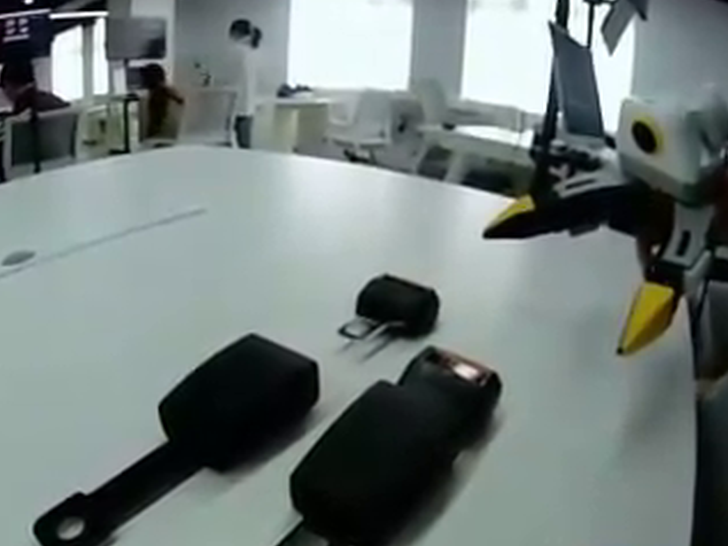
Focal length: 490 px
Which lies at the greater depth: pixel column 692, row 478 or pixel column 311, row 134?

Pixel column 311, row 134.

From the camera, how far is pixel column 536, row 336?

36 centimetres.

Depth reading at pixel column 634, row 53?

287 centimetres.

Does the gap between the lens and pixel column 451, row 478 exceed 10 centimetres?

Yes.

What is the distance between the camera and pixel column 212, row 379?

23 centimetres.

